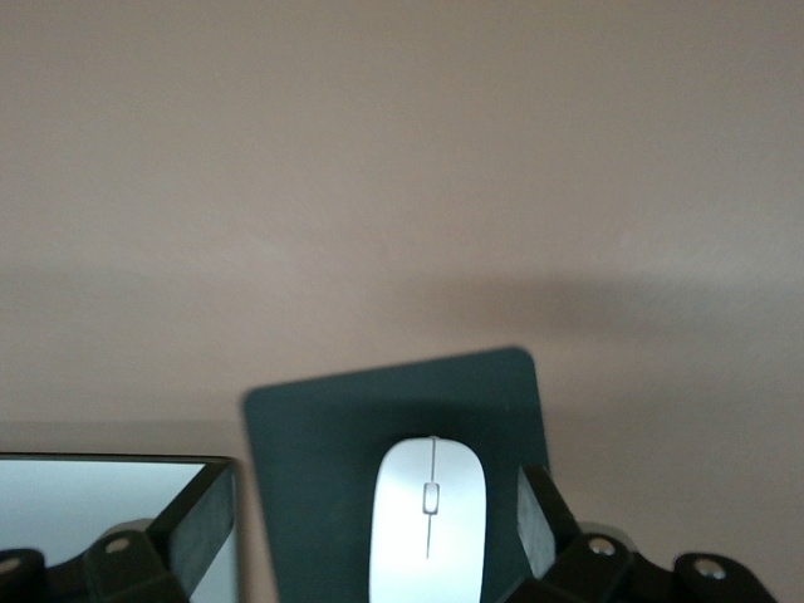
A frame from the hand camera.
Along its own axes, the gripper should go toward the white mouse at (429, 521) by 2.2 cm right and 5.4 cm down.
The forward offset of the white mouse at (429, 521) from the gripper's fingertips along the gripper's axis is 7.8 cm.
